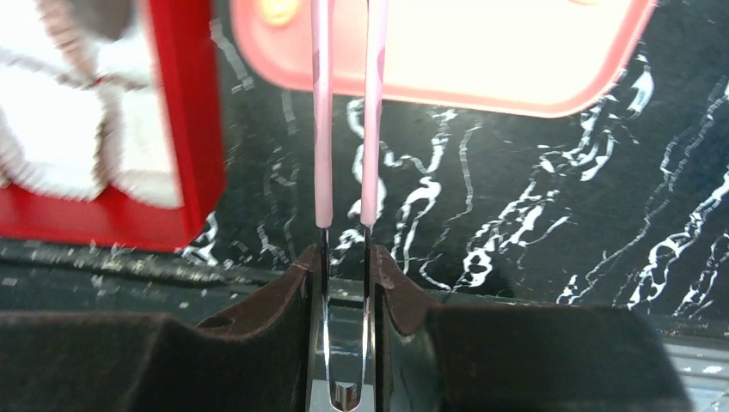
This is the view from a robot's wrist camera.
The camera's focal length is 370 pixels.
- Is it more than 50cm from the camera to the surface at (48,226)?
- no
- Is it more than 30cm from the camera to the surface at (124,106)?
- no
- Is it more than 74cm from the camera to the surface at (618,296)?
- no
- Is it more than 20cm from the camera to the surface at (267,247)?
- yes
